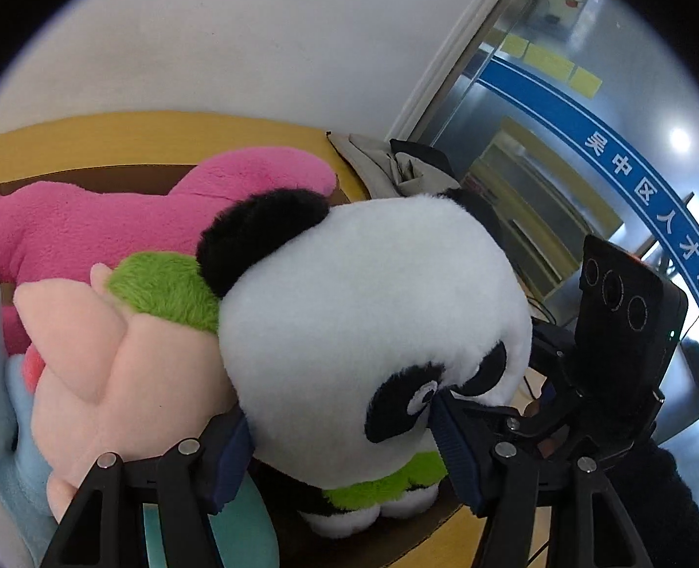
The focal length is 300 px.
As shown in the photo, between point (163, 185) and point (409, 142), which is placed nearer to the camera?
point (163, 185)

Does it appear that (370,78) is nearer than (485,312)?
No

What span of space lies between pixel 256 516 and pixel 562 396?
0.157 metres

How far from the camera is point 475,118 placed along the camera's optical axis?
724mm

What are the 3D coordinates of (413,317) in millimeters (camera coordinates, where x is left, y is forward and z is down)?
(-20, 90, 10)

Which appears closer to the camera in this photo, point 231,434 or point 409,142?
point 231,434

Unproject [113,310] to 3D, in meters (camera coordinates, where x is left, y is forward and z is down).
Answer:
(0.075, 0.074, 0.007)

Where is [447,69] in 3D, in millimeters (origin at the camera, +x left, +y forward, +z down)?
(-283, 670, -628)

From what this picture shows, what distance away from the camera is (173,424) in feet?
0.250

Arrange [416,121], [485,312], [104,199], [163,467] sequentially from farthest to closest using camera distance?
[416,121] > [104,199] > [485,312] > [163,467]

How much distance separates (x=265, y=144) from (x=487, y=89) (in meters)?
0.642

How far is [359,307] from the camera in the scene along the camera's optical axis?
8.9 cm

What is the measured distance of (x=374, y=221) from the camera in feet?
0.319

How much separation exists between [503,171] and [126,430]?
0.856 meters

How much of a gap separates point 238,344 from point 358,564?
0.147 meters

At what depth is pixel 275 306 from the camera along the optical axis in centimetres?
8.9

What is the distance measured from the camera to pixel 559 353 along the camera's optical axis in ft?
0.491

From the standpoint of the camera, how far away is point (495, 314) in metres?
0.100

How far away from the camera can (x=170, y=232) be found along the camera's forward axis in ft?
0.489

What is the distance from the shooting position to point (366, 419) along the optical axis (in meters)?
0.092

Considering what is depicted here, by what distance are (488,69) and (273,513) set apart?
102.8 centimetres

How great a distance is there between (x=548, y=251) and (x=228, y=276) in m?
0.731

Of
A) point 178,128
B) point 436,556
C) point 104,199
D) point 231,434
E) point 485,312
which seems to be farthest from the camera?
point 178,128
